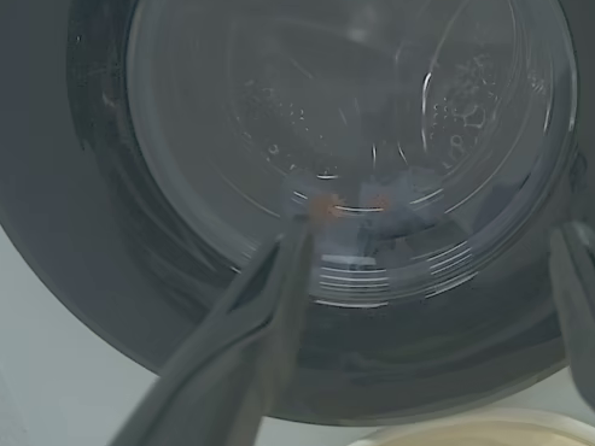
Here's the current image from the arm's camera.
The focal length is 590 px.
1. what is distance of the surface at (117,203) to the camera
44.4 cm.
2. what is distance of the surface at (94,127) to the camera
43.0 cm.
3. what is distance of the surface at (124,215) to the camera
44.7 cm.
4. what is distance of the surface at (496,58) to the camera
38.4 cm.
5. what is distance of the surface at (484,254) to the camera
44.6 cm.
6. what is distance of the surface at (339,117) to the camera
43.4 cm.
